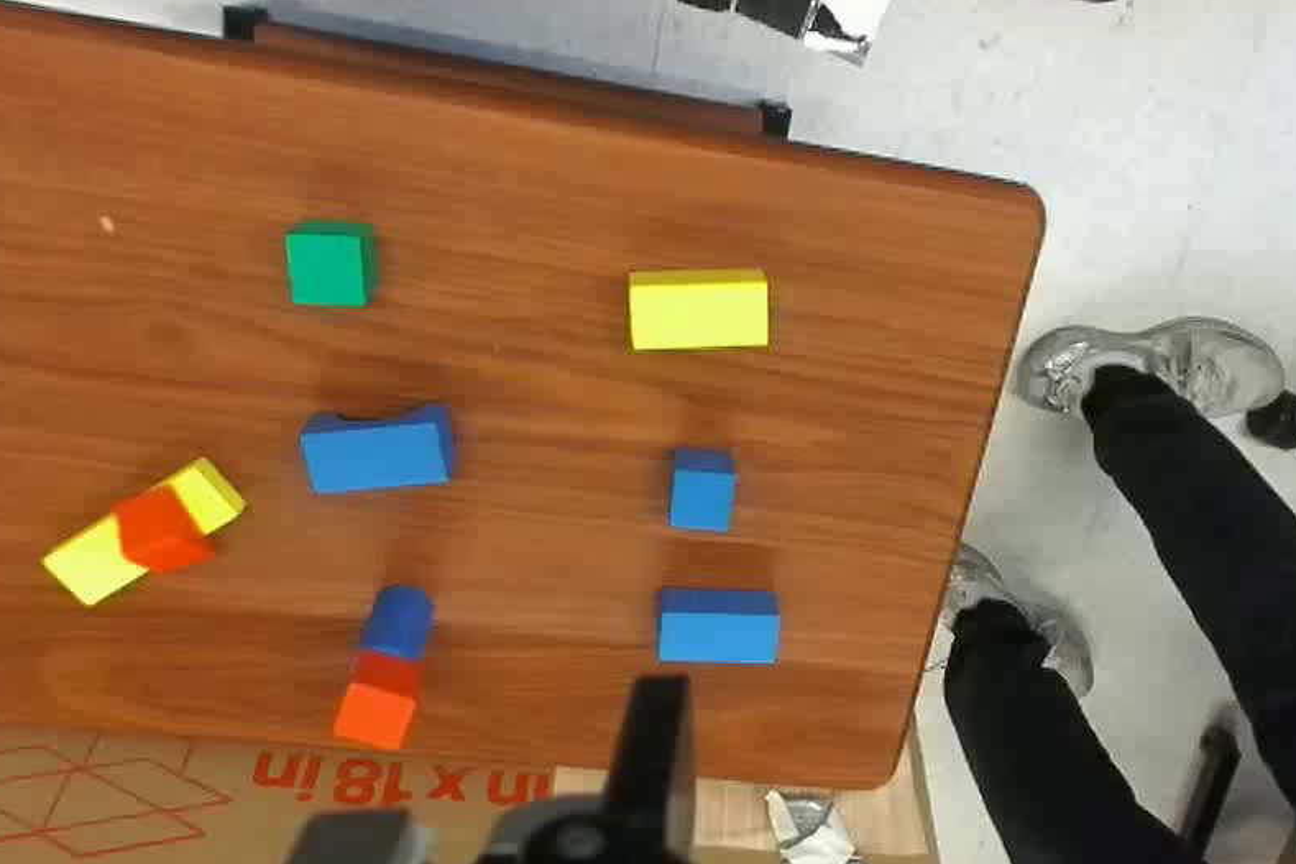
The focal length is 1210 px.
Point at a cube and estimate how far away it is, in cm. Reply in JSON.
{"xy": [334, 271], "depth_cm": 49.5}
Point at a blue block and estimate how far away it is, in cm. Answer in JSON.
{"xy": [721, 625], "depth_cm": 59.2}
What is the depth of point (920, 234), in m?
0.542
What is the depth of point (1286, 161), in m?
1.280
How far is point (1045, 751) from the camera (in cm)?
94.9
